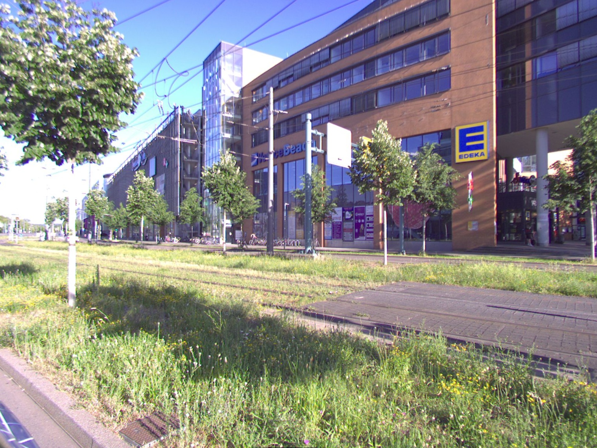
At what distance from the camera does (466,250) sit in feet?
103

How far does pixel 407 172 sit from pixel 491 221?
61.2ft

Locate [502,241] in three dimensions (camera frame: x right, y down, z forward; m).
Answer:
(18.84, 1.56, 34.75)

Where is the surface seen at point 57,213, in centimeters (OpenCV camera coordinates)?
(-2989, -127, 4556)

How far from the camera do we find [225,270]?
16500mm

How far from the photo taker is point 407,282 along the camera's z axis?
1242 cm

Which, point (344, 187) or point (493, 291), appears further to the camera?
point (344, 187)

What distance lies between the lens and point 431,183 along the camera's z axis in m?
27.5

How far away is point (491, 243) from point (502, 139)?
10219 millimetres

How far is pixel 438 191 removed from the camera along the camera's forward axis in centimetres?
2589

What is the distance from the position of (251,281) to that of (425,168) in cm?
1817

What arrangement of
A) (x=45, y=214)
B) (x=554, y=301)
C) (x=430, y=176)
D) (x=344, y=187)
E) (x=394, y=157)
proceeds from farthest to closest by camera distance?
1. (x=45, y=214)
2. (x=344, y=187)
3. (x=430, y=176)
4. (x=394, y=157)
5. (x=554, y=301)

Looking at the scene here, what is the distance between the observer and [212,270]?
17008 mm

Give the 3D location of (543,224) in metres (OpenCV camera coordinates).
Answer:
(19.61, 0.07, 30.29)

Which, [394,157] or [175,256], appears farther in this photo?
[175,256]

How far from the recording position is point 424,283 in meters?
12.2

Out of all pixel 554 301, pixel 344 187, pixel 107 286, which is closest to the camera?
pixel 554 301

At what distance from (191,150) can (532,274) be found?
6358 cm

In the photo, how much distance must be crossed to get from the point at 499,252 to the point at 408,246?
8.05 metres

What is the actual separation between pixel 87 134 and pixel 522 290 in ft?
36.8

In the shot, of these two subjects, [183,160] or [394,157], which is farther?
[183,160]

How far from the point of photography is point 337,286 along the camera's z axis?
11396 millimetres

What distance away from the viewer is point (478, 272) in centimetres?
1172
